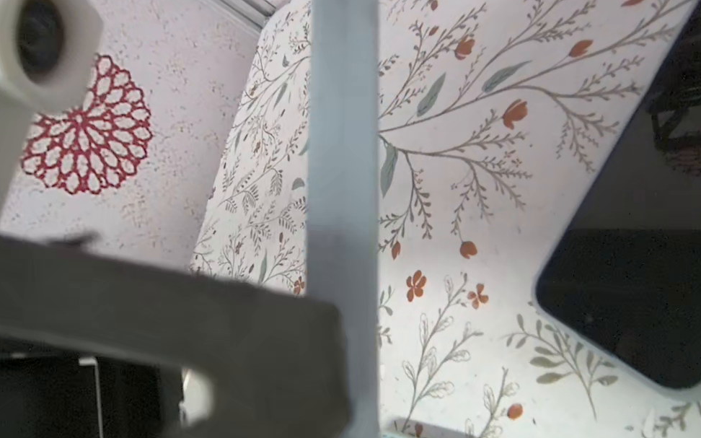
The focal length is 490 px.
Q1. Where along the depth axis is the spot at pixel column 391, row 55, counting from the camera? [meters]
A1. 0.395 meters

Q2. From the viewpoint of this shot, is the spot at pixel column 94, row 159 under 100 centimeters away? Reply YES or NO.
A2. YES

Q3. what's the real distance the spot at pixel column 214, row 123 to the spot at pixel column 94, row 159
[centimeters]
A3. 17.1 centimeters

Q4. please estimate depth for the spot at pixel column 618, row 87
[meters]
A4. 0.232 meters

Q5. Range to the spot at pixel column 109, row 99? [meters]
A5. 0.622 meters

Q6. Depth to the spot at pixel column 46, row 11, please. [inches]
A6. 4.2 inches

